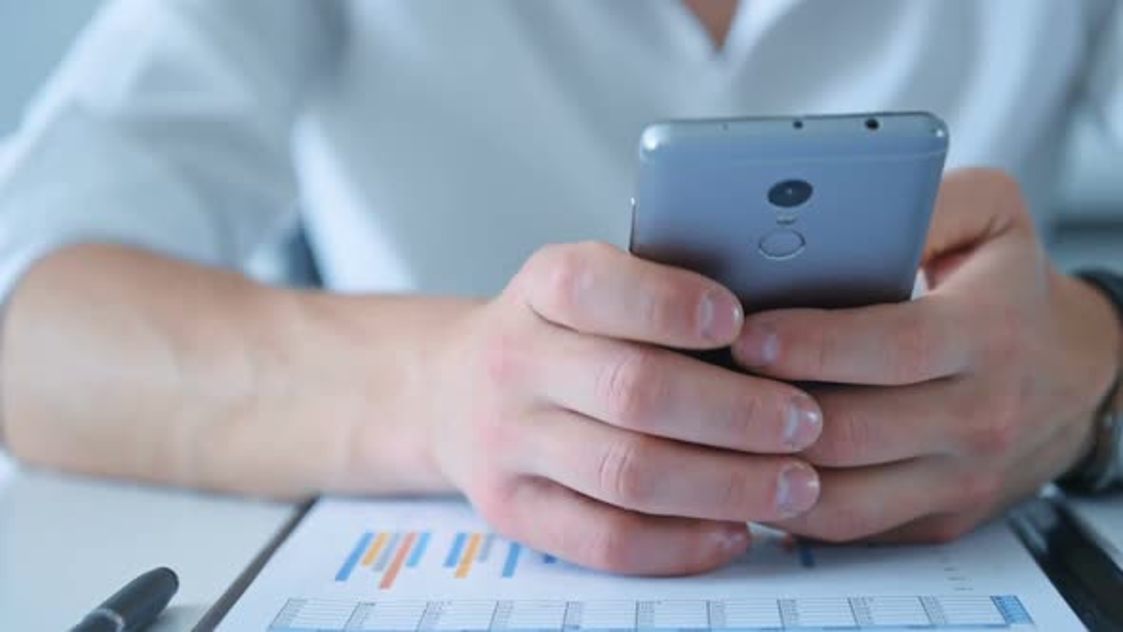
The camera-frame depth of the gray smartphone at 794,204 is 43.4 cm.
